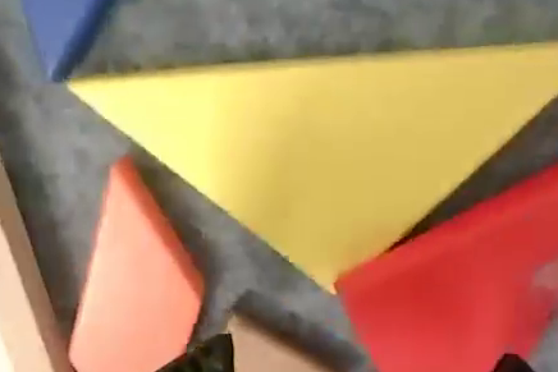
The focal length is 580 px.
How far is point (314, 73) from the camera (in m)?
0.111
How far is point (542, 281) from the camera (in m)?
0.126
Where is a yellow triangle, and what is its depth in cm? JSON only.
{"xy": [329, 154], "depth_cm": 11.7}
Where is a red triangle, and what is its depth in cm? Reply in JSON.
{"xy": [469, 293], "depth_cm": 12.6}
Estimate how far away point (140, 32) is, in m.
0.114
